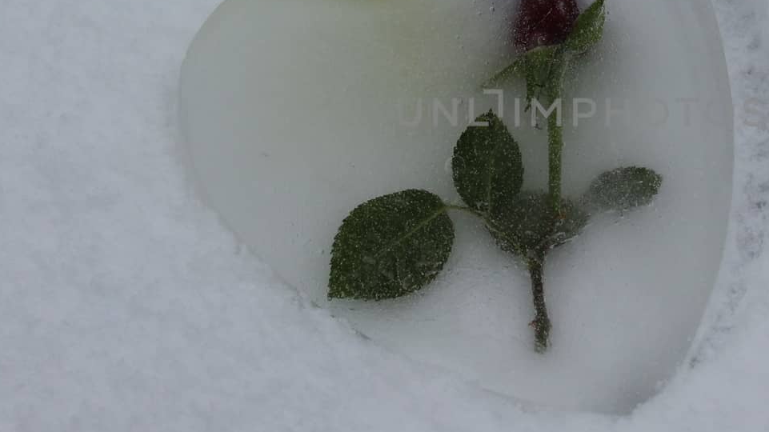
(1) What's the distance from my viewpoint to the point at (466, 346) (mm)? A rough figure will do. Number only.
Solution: 456
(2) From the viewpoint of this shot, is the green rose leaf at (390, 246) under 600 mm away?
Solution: Yep
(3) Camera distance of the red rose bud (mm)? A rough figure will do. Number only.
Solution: 467
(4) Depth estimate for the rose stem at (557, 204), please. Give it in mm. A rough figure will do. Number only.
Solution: 455
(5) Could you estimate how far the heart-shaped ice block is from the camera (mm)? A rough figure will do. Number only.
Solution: 466
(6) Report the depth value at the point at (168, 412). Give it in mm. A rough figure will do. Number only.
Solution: 445
